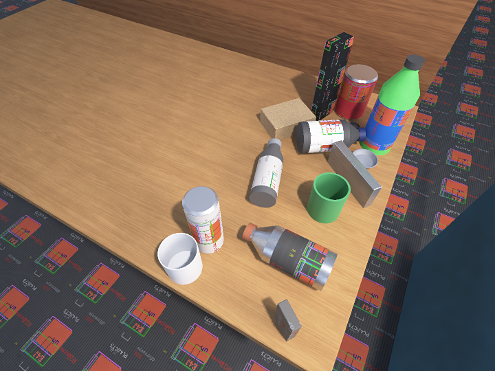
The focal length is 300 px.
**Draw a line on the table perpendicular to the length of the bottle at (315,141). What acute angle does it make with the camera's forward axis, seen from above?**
5°

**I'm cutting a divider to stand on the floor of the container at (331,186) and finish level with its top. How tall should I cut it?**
71 mm

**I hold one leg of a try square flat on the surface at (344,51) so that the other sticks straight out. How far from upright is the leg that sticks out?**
90°

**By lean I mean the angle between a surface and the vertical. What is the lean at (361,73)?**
90°

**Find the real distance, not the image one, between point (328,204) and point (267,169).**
135 mm

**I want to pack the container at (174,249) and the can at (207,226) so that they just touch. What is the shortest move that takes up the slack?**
5 mm

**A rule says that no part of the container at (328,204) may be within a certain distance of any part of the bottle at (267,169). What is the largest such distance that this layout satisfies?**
60 mm

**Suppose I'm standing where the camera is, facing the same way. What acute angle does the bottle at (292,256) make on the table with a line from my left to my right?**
30°

